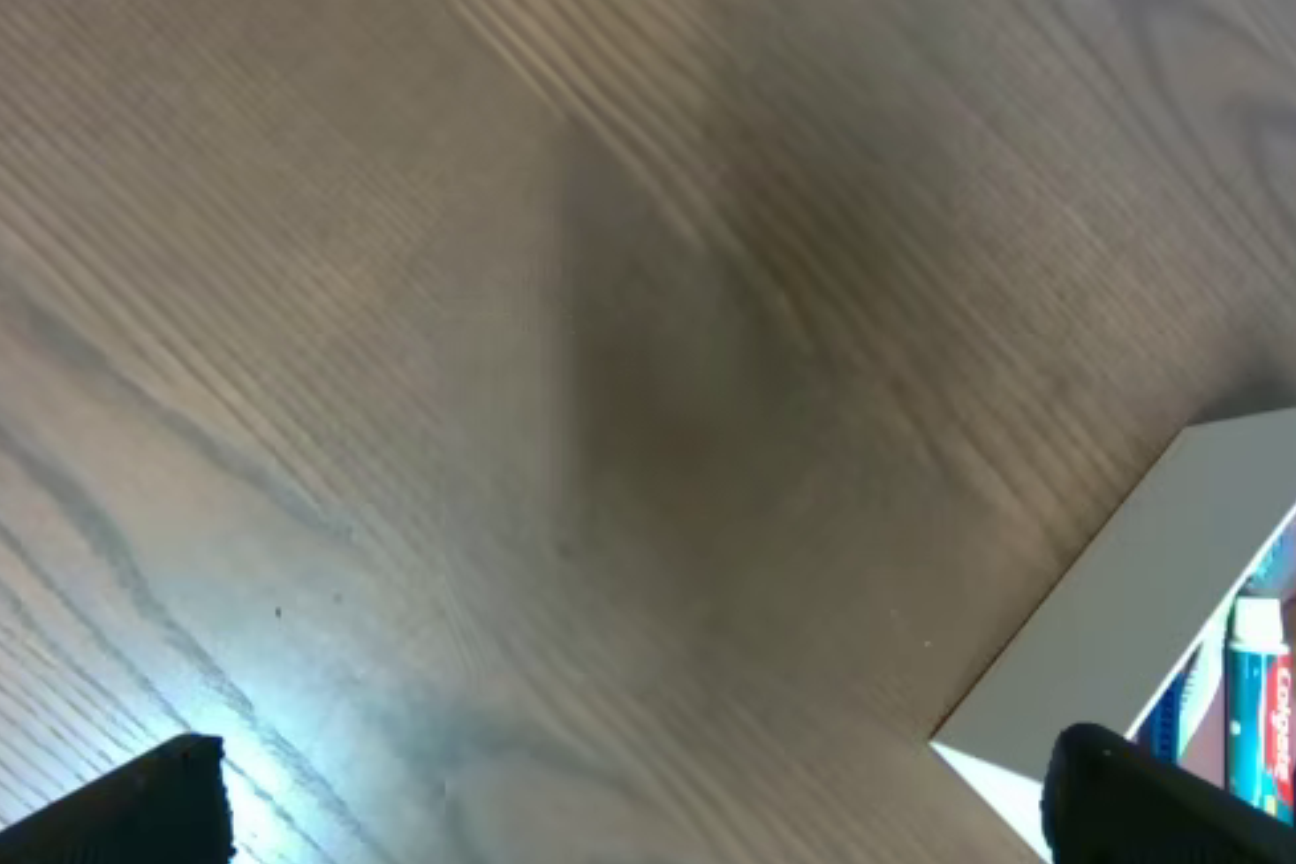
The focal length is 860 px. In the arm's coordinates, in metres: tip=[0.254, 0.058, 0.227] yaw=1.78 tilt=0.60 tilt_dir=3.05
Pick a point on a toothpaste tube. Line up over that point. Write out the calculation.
Toothpaste tube: pixel (1260, 666)
Going straight down, the gripper lands at: (488, 632)
Error right in the picture ≈ 0.326 m
Error up in the picture ≈ -0.014 m
Picture right, in the arm's axes = (cos(yaw), sin(yaw)) = (cos(1.78), sin(1.78)) = (-0.208, 0.978)
Picture up, in the arm's axes = (-sin(yaw), cos(yaw)) = (-0.978, -0.208)
Move = error right · picture right + error up · picture up = 0.326 · (-0.208, 0.978) + (-0.014) · (-0.978, -0.208) = (-0.054, 0.322) m
New position = tip + move = (0.254, 0.058) + (-0.054, 0.322) = (0.200, 0.380) m
Length of the move = √((-0.054)² + 0.322²) = 0.326 m
Lined up to begin with (within 0.02 m)? 0.326 ≥ 0.02, so no
